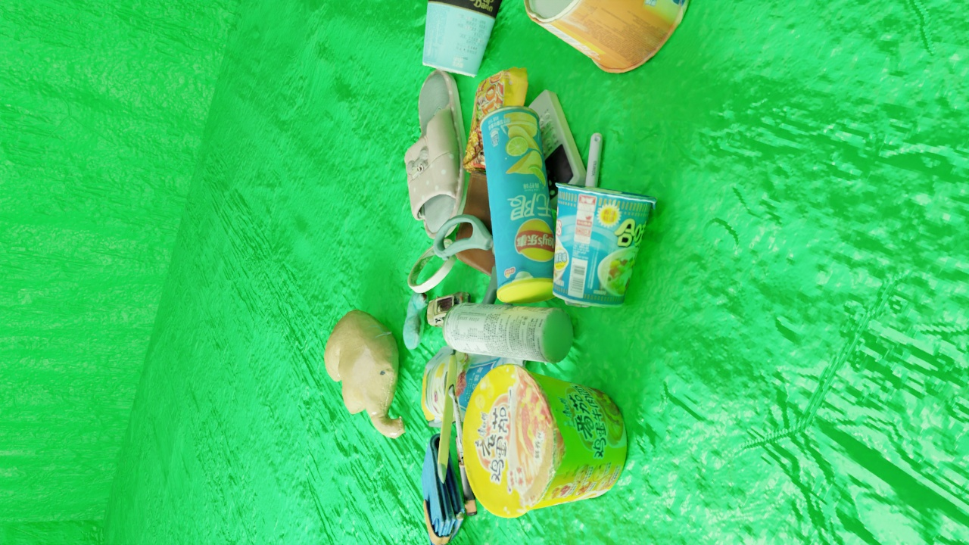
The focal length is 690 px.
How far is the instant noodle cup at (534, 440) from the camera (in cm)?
66.7
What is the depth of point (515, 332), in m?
0.737
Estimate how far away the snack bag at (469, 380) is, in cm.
84.3
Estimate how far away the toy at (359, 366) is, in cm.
104.3
